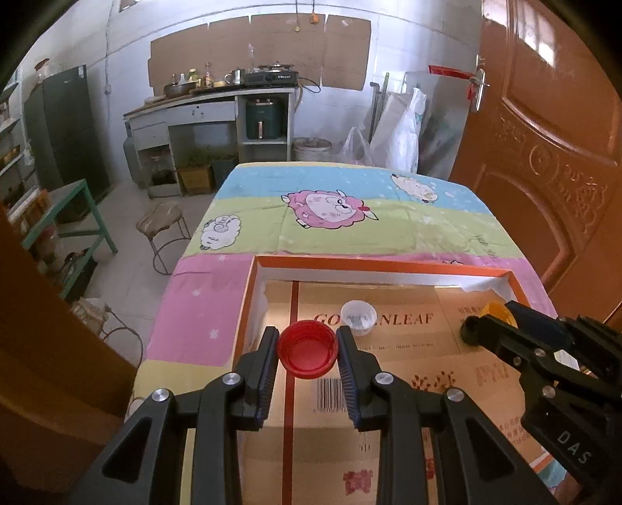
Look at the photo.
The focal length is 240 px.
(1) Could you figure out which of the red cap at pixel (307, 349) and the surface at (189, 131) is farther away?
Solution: The surface at (189, 131)
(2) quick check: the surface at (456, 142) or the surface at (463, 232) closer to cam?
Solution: The surface at (463, 232)
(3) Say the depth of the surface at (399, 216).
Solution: 32.8 cm
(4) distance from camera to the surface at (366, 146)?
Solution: 108.8 cm
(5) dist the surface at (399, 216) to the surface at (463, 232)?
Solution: 11.6 cm
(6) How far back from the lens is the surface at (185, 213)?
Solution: 141.8 cm
